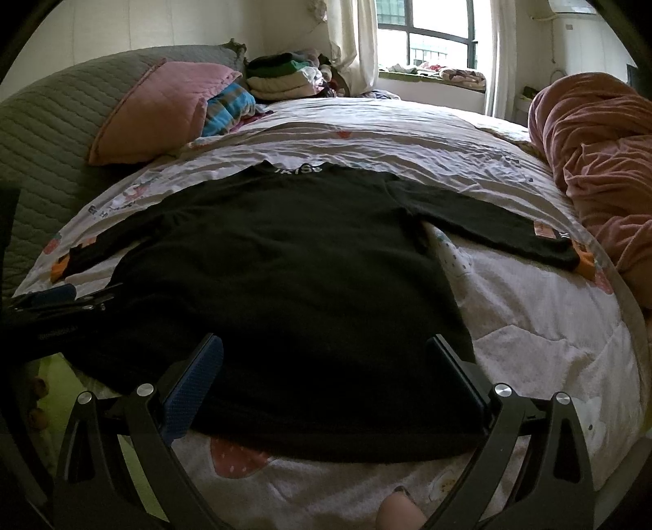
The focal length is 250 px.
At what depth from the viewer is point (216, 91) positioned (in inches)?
28.35

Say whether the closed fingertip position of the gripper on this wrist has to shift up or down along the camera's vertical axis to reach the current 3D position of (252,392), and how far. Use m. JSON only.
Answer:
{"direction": "down", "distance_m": 0.054}

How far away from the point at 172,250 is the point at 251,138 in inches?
20.41

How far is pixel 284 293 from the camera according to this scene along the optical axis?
0.754 ft

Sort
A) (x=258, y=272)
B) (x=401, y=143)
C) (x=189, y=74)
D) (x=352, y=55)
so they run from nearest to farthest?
1. (x=258, y=272)
2. (x=401, y=143)
3. (x=189, y=74)
4. (x=352, y=55)

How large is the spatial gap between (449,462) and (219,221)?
1.308 feet

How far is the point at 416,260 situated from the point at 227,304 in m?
0.196

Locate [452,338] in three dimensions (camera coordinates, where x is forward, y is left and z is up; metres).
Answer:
(0.181, -0.106, -0.058)

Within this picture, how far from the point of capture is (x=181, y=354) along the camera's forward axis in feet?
0.594

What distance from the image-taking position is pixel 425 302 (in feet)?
0.697

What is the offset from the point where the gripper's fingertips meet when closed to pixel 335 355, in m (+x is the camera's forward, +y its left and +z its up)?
(0.051, -0.008, -0.029)

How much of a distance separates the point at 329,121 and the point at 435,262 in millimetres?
827

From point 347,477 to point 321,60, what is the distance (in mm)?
2763

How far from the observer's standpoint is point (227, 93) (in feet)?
2.507

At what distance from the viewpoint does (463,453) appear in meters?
0.115

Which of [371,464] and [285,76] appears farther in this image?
[285,76]

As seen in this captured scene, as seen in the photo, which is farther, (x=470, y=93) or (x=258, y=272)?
(x=470, y=93)

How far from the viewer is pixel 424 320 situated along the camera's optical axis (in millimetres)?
198

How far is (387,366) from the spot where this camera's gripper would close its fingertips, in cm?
7.1

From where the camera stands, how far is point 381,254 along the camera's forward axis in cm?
27.2

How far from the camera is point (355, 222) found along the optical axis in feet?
1.072

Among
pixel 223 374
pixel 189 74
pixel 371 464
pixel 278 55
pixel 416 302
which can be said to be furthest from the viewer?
pixel 278 55

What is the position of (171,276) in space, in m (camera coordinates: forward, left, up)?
(0.250, 0.175, -0.010)

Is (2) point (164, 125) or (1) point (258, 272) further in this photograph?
(2) point (164, 125)

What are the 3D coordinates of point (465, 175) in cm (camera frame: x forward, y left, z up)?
(44.7, -30.4, 19.9)

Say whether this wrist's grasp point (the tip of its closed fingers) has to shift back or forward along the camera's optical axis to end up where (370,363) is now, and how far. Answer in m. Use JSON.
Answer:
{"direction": "forward", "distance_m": 0.045}

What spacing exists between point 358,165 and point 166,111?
26.06 inches
